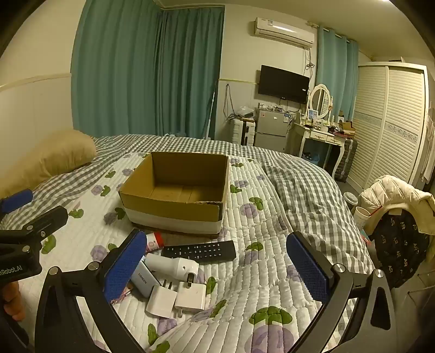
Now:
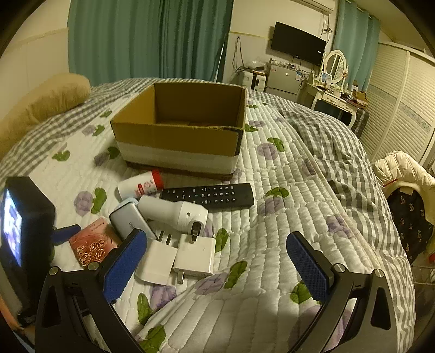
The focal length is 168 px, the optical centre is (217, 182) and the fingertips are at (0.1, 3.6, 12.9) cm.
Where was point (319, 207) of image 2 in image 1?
[284, 258]
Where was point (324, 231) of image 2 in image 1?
[283, 277]
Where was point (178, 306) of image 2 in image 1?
[178, 330]
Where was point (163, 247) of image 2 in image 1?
[166, 291]
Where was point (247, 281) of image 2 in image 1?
[224, 312]
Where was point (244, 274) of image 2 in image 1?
[223, 308]
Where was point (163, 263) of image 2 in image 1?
[166, 302]
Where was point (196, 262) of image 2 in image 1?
[191, 301]
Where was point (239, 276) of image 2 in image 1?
[220, 309]
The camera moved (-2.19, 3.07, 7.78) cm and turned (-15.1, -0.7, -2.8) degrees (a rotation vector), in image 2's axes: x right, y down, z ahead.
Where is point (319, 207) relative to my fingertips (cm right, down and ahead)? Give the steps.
In image 1: (284, 258)
Lens distortion: too large to triangulate
Depth by eye ≈ 18.2 cm
Right of the camera ≈ 13.0 cm
Down from the camera ≈ 3.1 cm
From the fingertips = (right, down, depth) - fingertips = (13.0, 3.1, 18.2) - (0.1, 3.6, 12.9) = (12.9, -0.5, 5.3) cm
Between the fingers? no
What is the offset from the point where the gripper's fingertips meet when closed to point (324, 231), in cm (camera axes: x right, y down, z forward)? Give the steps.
In image 1: (283, 277)
Lens distortion: too large to triangulate
Depth by eye ≈ 14.6 cm
Right of the camera ≈ 11.3 cm
Down from the camera ≈ 5.2 cm
From the fingertips = (right, down, depth) - fingertips = (11.3, 5.2, 14.6) - (0.1, 3.6, 12.9) = (11.2, 1.6, 1.7) cm
Between the fingers? no
